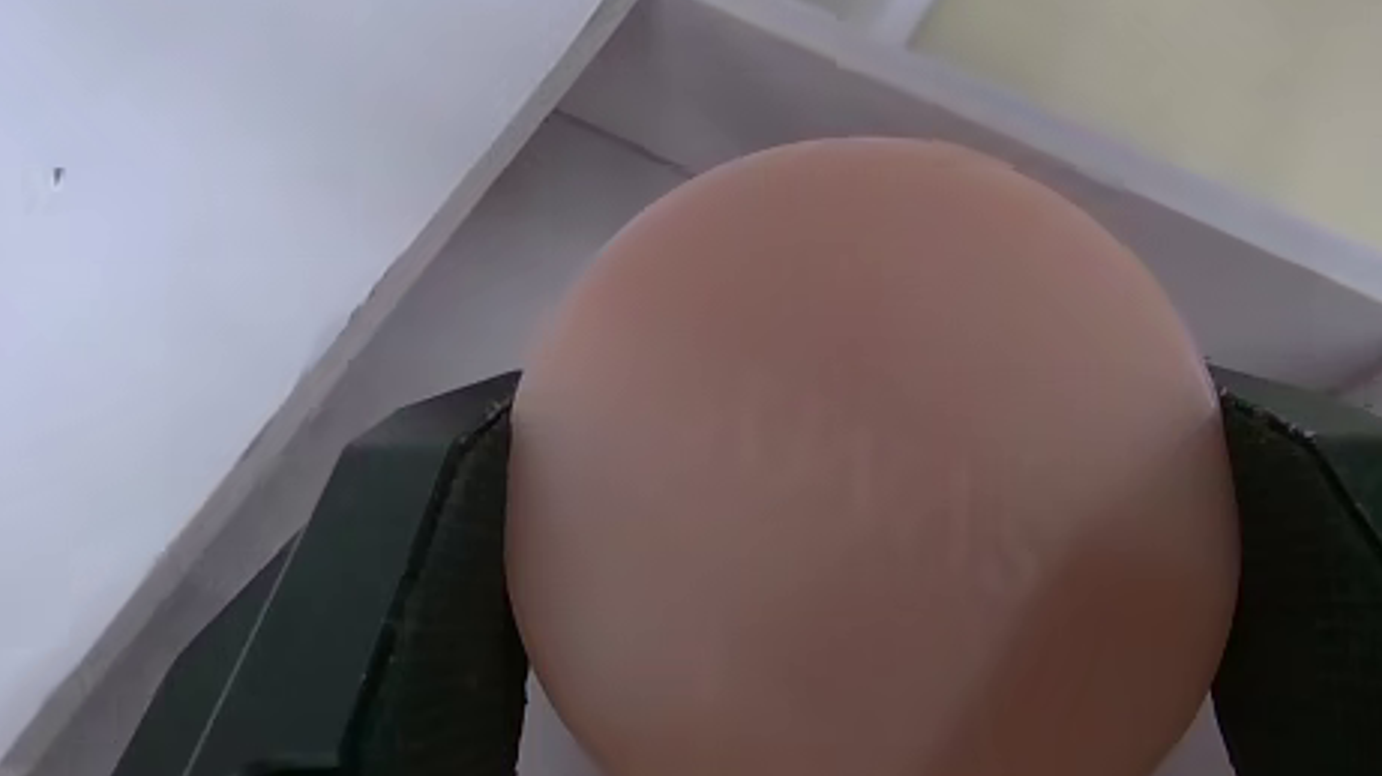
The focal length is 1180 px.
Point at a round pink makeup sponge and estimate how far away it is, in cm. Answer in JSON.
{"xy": [876, 537], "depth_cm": 7.7}
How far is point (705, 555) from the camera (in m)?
0.077
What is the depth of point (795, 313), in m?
0.081
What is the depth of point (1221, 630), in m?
0.080
